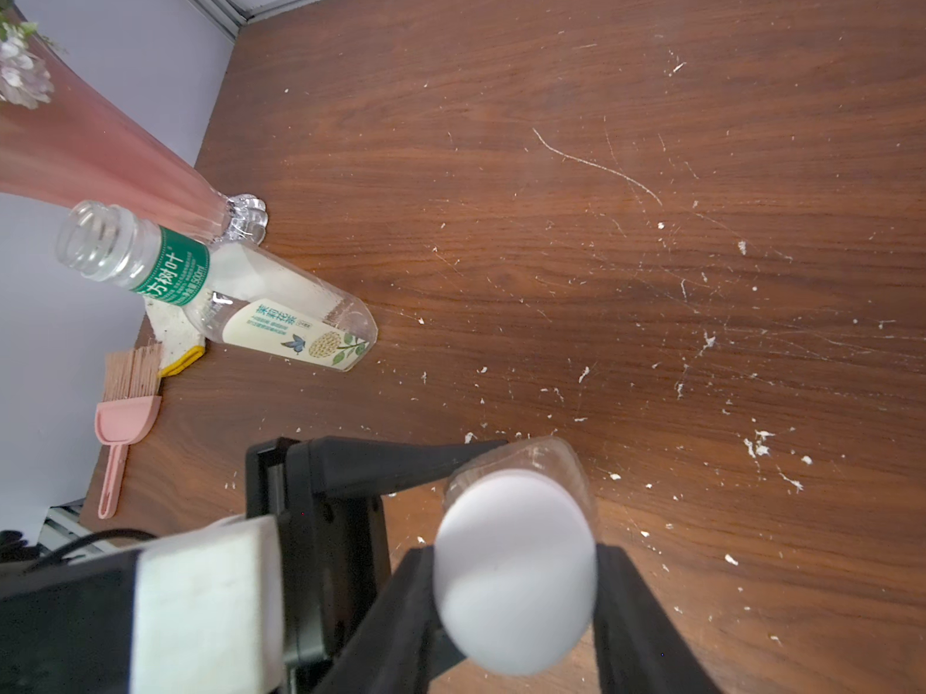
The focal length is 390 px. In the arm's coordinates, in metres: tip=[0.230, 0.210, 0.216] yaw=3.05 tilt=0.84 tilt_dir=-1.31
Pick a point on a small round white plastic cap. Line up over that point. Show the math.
Small round white plastic cap: at (515, 544)
Where the gripper would land: (500, 569)
Gap right in the image ≈ 0.007 m
Gap up in the image ≈ 0.006 m
Image right, in the arm's axes = (cos(yaw), sin(yaw)) = (cos(3.05), sin(3.05)) = (-0.996, 0.091)
Image up, in the arm's axes = (-sin(yaw), cos(yaw)) = (-0.091, -0.996)
Move = gap right × image right + gap up × image up = 0.007 × (-0.996, 0.091) + 0.006 × (-0.091, -0.996) = (-0.008, -0.005) m
Target = tip + move = (0.230, 0.210) + (-0.008, -0.005) = (0.222, 0.205) m
Length of the move = √((-0.008)² + (-0.005)²) = 0.009 m
Lined up already (within 0.02 m)? 0.009 < 0.02, so yes
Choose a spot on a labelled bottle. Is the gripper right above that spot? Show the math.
Labelled bottle: at (258, 305)
Where the gripper would land: (500, 569)
Gap right in the image ≈ -0.214 m
Gap up in the image ≈ 0.128 m
Image right, in the arm's axes = (cos(yaw), sin(yaw)) = (cos(3.05), sin(3.05)) = (-0.996, 0.091)
Image up, in the arm's axes = (-sin(yaw), cos(yaw)) = (-0.091, -0.996)
Move = gap right × image right + gap up × image up = -0.214 × (-0.996, 0.091) + 0.128 × (-0.091, -0.996) = (0.201, -0.147) m
Target = tip + move = (0.230, 0.210) + (0.201, -0.147) = (0.431, 0.063) m
Length of the move = √(0.201² + (-0.147)²) = 0.249 m
Lined up (within 0.02 m)? 0.249 ≥ 0.02, so no
